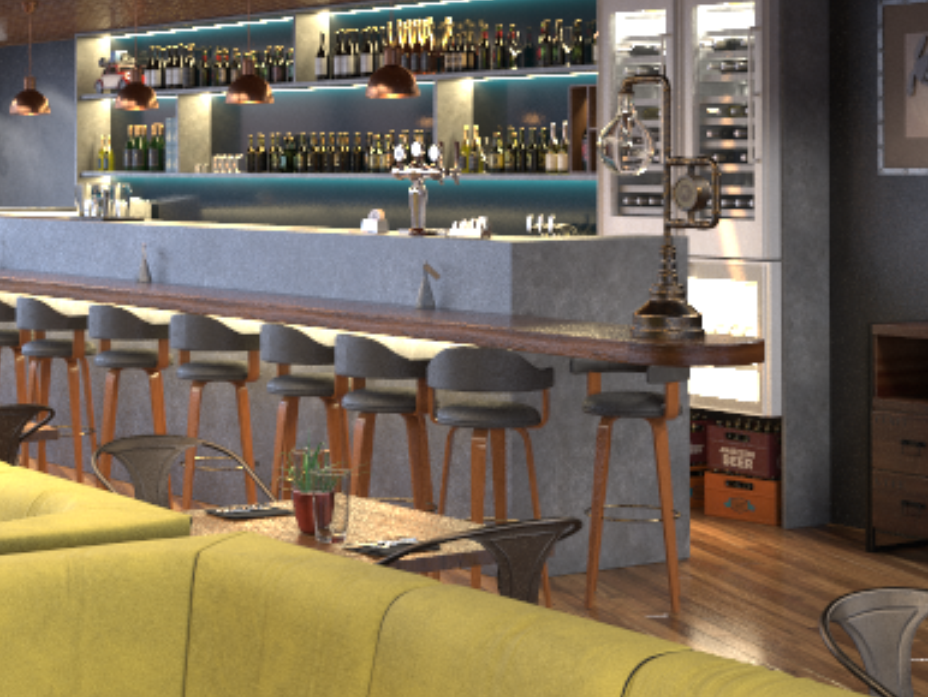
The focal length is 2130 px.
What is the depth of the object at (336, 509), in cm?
544.4
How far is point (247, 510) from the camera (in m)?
5.889
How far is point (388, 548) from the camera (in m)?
5.324
